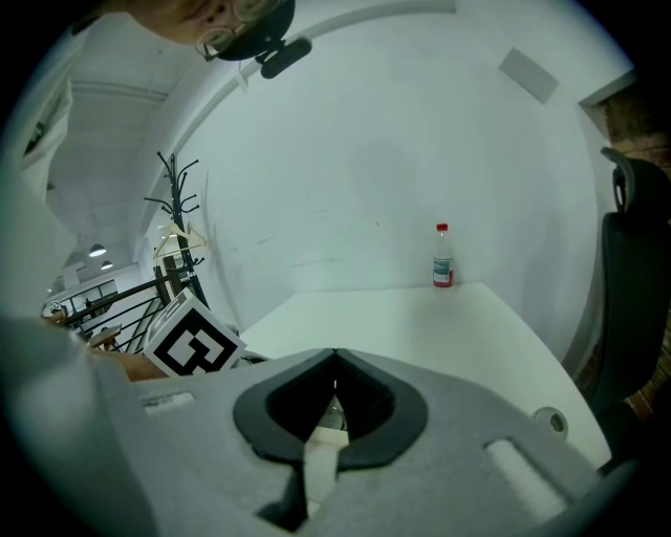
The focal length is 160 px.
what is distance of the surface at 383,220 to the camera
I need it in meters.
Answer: 0.560 meters.
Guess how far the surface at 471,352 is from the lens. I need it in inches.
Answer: 9.2 inches.
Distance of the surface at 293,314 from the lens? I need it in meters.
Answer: 0.571 meters.
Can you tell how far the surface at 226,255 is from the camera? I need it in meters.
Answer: 0.945 meters.
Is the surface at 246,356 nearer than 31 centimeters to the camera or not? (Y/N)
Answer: Y.
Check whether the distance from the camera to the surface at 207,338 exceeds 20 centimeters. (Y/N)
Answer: N.
